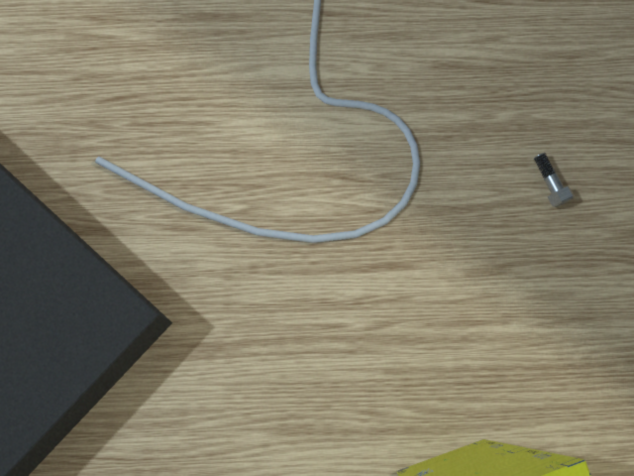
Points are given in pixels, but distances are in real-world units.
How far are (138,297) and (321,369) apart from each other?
0.131m

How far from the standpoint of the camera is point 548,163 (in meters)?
0.536

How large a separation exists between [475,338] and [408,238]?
0.083 metres

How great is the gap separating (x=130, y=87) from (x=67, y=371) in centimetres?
21.0

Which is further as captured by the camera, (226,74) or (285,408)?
(226,74)

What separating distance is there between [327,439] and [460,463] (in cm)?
10.5

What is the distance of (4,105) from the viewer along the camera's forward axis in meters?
0.555

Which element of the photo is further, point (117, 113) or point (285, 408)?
point (117, 113)

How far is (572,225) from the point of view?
1.771 ft

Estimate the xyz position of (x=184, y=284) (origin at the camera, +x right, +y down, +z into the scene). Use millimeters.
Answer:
(-90, 32, 529)

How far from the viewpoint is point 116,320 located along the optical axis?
0.474 m

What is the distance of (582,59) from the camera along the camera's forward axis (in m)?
0.567

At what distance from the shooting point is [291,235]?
1.743 feet

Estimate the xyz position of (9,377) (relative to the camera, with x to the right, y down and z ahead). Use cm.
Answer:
(-18.4, 8.3, 46.7)

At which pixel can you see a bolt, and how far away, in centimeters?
[553, 181], 53.4 centimeters

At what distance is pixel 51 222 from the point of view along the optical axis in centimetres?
48.7

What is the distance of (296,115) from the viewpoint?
1.823ft
